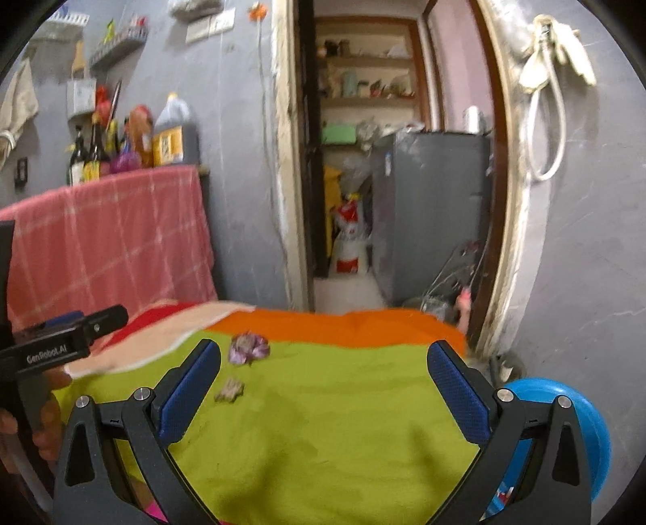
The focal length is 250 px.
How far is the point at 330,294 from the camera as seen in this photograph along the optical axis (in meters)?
1.418

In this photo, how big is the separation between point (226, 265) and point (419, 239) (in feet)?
2.552

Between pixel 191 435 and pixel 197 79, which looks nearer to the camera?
pixel 191 435

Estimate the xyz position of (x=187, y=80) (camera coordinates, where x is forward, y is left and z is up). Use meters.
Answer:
(0.503, 0.404, 0.573)

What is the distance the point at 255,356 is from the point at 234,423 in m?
0.088

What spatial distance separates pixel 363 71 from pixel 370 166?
0.923 metres

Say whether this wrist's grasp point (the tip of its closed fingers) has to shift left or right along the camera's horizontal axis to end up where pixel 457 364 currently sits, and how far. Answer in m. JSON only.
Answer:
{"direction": "right", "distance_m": 0.053}

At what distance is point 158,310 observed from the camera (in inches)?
13.99

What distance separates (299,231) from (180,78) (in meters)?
0.638

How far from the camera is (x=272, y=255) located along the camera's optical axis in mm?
706

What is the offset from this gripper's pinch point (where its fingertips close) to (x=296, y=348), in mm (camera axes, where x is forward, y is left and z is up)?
(143, 28, -53)

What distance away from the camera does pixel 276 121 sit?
22.16 inches

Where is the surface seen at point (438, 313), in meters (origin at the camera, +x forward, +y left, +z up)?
(0.931, -0.486, -0.183)

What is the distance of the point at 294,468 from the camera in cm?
13.8

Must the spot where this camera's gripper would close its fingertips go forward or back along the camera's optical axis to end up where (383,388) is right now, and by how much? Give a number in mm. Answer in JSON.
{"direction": "forward", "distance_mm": 72}

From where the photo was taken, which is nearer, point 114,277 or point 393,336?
point 393,336

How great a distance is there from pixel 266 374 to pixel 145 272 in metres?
0.335

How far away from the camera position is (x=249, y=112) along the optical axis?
55.1 centimetres

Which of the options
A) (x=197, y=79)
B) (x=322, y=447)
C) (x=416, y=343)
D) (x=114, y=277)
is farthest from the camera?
(x=197, y=79)

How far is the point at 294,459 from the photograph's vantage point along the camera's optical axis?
145mm

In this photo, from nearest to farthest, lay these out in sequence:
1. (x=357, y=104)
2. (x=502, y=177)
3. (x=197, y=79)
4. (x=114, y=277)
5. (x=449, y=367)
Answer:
1. (x=449, y=367)
2. (x=114, y=277)
3. (x=197, y=79)
4. (x=502, y=177)
5. (x=357, y=104)

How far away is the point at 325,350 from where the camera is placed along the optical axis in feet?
0.869

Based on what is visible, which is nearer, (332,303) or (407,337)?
(407,337)

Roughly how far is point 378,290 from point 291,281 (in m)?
0.789

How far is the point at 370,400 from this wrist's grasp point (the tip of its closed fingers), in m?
0.108

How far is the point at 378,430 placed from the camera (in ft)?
0.524

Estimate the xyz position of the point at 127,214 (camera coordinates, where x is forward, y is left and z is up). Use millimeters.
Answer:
(337, 344, 99)
